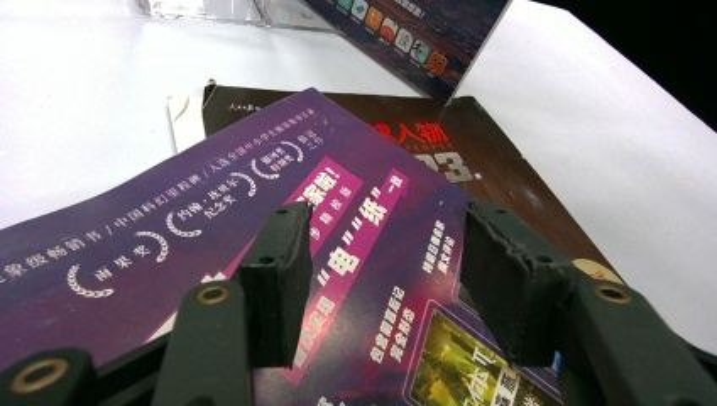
[request] How distant is the spot at <592, 102> from the table at <83, 102>?
[reply] approx. 428 mm
[request] hey which is further back, the table at <83, 102> or the dark book at <508, 178>
[reply] the dark book
[request] How far is the dark book at <508, 178> from the purple magazine at <213, 241>?
[reply] approx. 181 mm
[request] How far back from the lens is the spot at <266, 193>?
[reply] approx. 157 mm
[request] Say the depth of the purple magazine at <213, 241>.
[reply] approx. 135 mm
[request] What's the camera's distance to the spot at <132, 310>?
[reply] approx. 110 mm
[request] Calculate the distance from the spot at <132, 310> to the spot at <494, 227>.
[reply] approx. 107 mm
[request] Which one is farther, camera-wise: the spot at <452, 207> or the spot at <592, 102>?
[reply] the spot at <592, 102>
